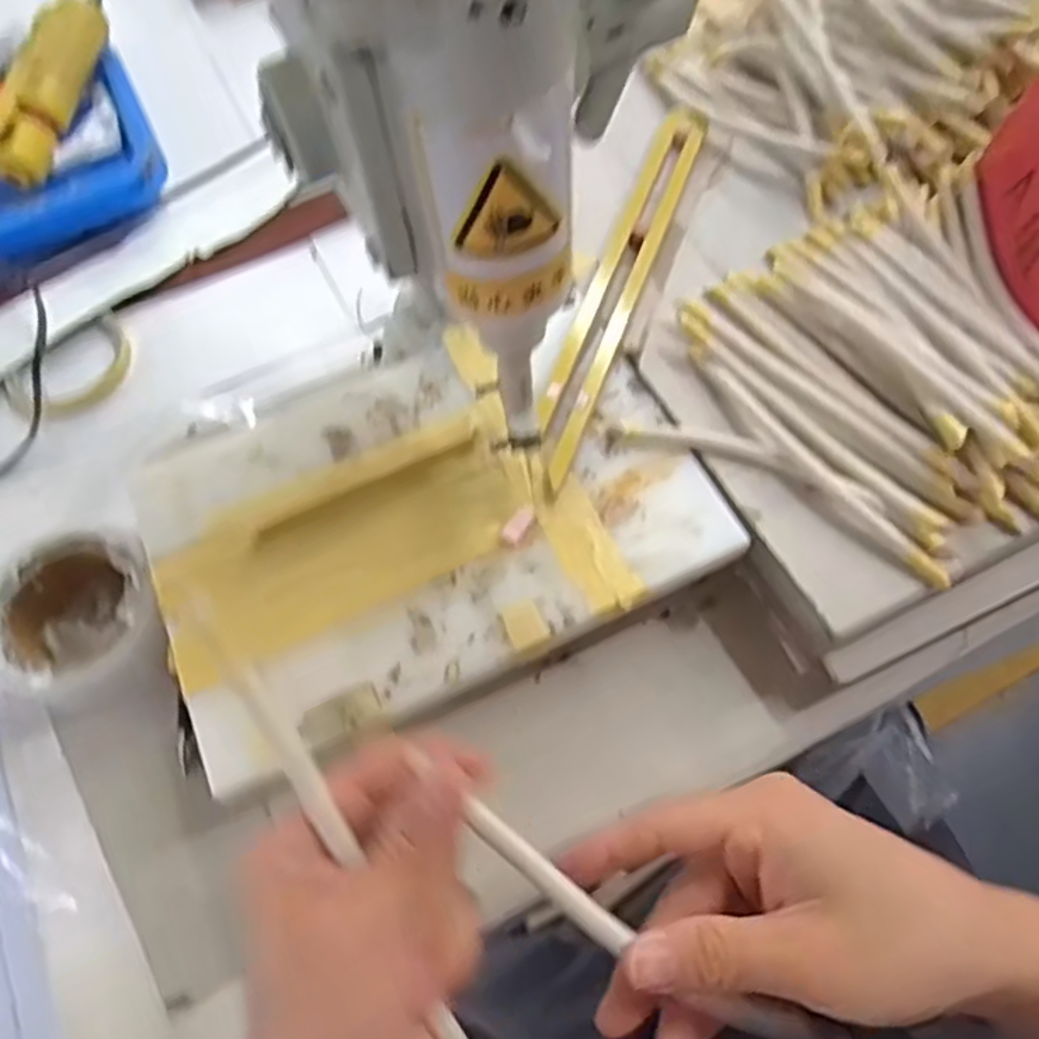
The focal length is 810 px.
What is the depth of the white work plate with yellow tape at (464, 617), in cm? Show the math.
Opposite edges: (192, 735), (724, 499)
Physical size: about 32.5 cm
Apparent size = sqrt((724 - 192)^2 + (735 - 499)^2) = 582 px
Depth = focal length * physical size / apparent size = 810 * 32.5 / 582 = 45.2 cm
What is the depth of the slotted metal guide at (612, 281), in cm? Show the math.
Opposite edges: (691, 111), (541, 471)
Physical size: about 24.9 cm
Apparent size = sqrt((691 - 541)^2 + (471 - 111)^2) = 390 px
Depth = focal length * physical size / apparent size = 810 * 24.9 / 390 = 51.7 cm
